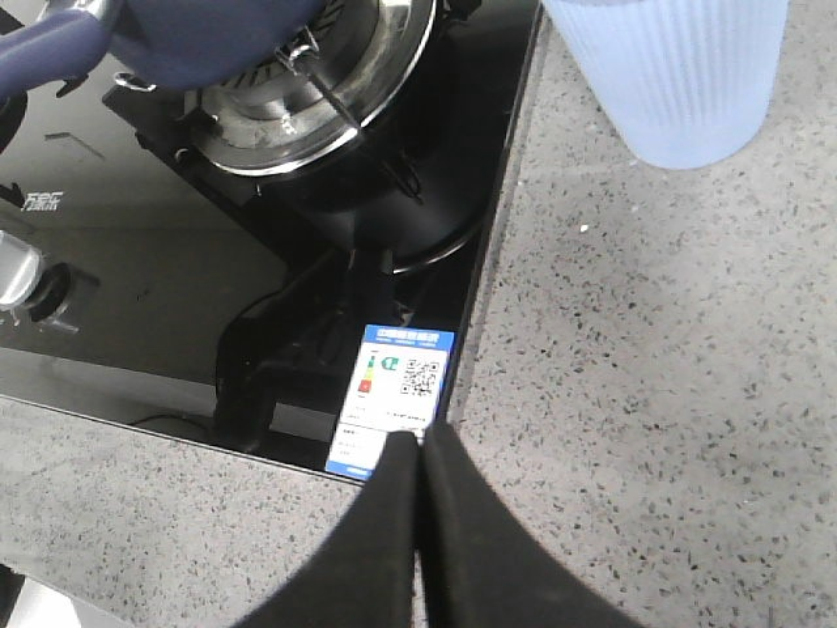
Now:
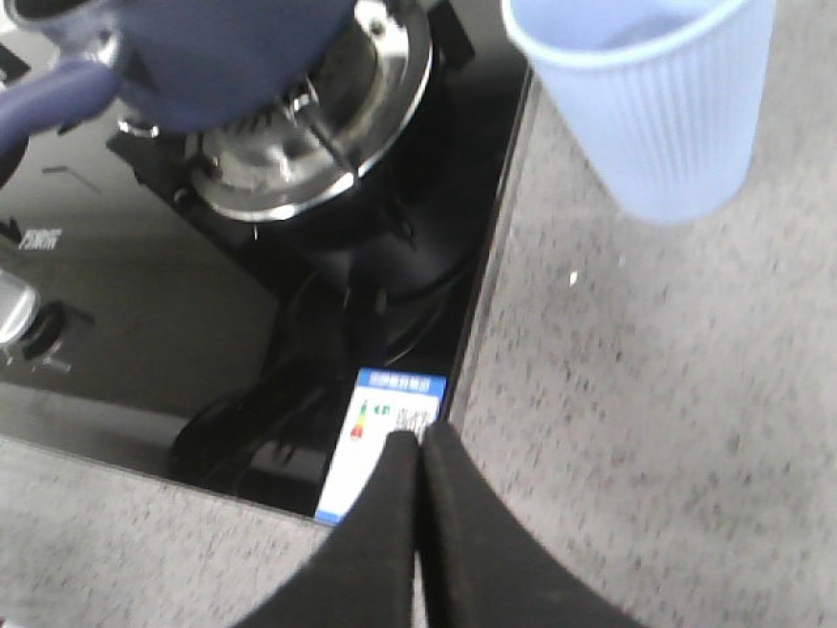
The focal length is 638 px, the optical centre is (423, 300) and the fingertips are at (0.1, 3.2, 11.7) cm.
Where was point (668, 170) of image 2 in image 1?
[685, 114]
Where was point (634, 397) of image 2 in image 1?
[648, 345]
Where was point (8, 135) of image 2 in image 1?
[3, 89]
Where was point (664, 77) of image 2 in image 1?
[683, 11]
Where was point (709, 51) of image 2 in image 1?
out of view
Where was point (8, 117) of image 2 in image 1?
[2, 70]
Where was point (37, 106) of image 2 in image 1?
[26, 58]
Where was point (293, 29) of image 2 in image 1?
out of view
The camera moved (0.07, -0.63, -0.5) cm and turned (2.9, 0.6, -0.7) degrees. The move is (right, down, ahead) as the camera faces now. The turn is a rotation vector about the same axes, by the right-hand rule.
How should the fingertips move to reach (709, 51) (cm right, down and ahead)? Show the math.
Same point in image 1: out of view, so can't triangulate
Depth by eye ≈ 18.0 cm
Right of the camera = (x - centre x) × depth / focal length = (709 - 423) × 18.0 / 638 = 8.1 cm
Down from the camera = (y - centre y) × depth / focal length = (51 - 300) × 18.0 / 638 = -7.0 cm
From the fingertips = (right, down, depth) - fingertips = (8.1, -7.0, 18.0) - (0.1, 3.2, 11.7) = (8.0, -10.2, 6.3) cm
Would closing now pinch that exact spot? no
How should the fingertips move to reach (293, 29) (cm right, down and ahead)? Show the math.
Same point in image 1: out of view, so can't triangulate
Depth by eye ≈ 29.7 cm
Right of the camera = (x - centre x) × depth / focal length = (293 - 423) × 29.7 / 638 = -6.1 cm
Down from the camera = (y - centre y) × depth / focal length = (29 - 300) × 29.7 / 638 = -12.6 cm
From the fingertips = (right, down, depth) - fingertips = (-6.1, -12.6, 29.7) - (0.1, 3.2, 11.7) = (-6.2, -15.8, 18.0) cm
Would closing now pinch that exact spot? no
